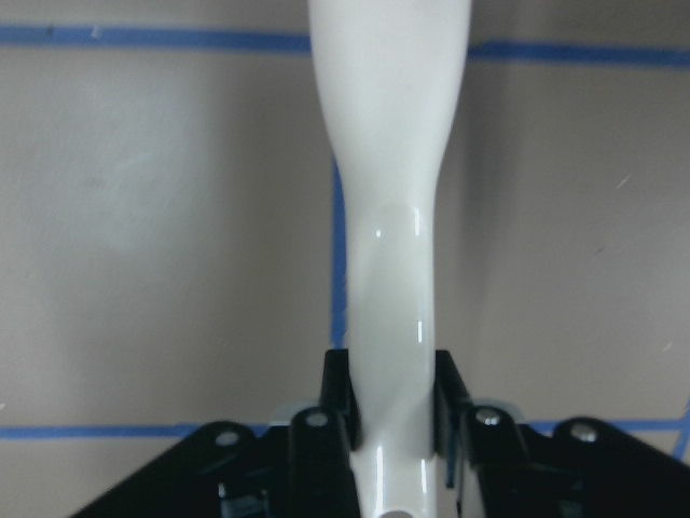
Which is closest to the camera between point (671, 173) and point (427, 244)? Point (427, 244)
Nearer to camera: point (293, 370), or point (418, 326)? Point (418, 326)
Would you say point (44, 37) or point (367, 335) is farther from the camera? Point (44, 37)
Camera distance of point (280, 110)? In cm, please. 26.5 centimetres
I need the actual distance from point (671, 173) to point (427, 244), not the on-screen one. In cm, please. 23.0 centimetres
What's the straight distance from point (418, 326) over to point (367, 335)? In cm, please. 1.4 centimetres
